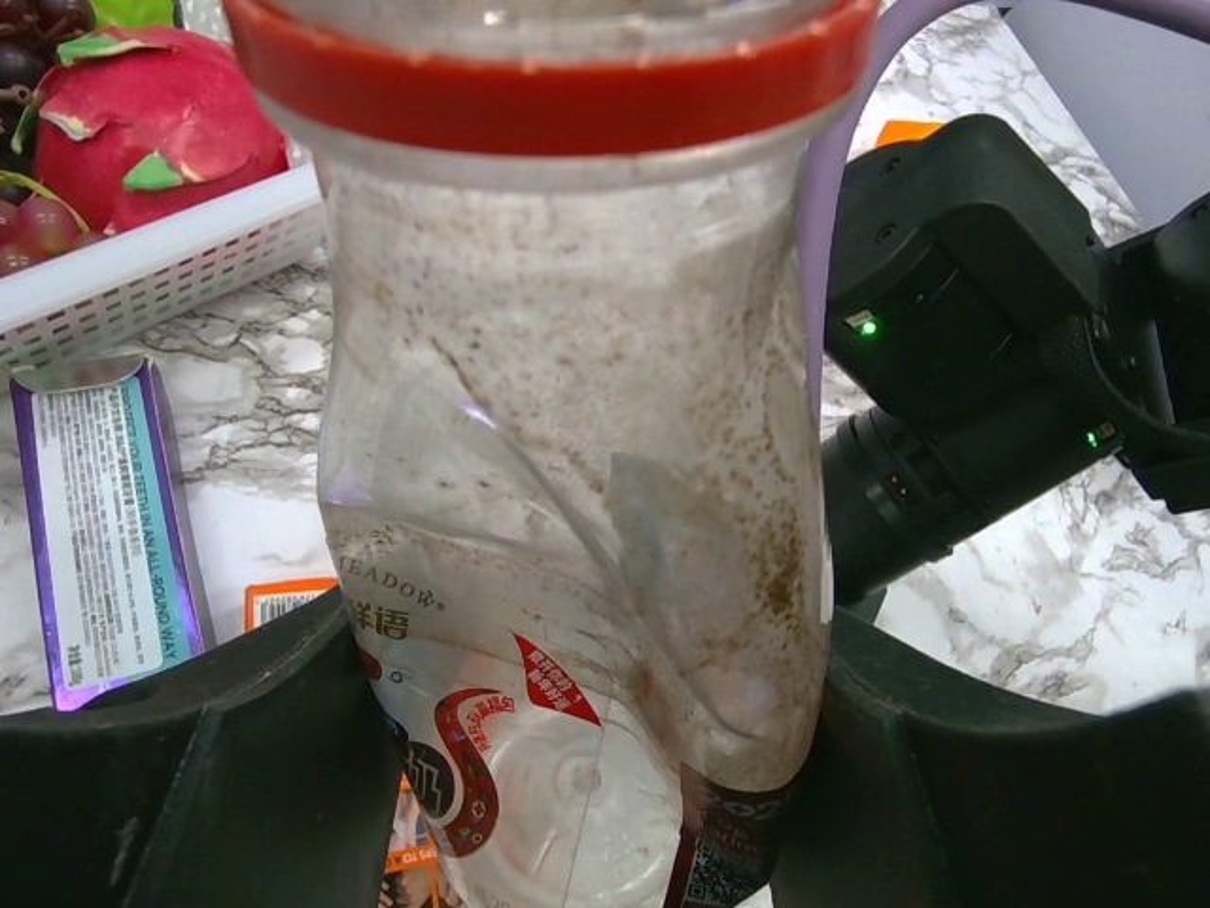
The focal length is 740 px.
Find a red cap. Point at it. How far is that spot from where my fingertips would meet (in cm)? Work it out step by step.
Where the fingertips would meet: at (578, 556), depth ≈ 14.9 cm
Red cap: at (549, 108), depth ≈ 5.0 cm
Ahead = object depth − fingertip depth = 5.0 − 14.9 = -9.9 cm
Right of the fingertips ≈ 0.2 cm
Down from the fingertips ≈ -4.3 cm
Straight-line distance = √(ahead² + right² + down²) = √((-9.9)² + 0.2² + (-4.3)²) = 10.8 cm
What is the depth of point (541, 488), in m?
0.072
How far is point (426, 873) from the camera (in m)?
0.280
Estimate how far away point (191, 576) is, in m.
0.290
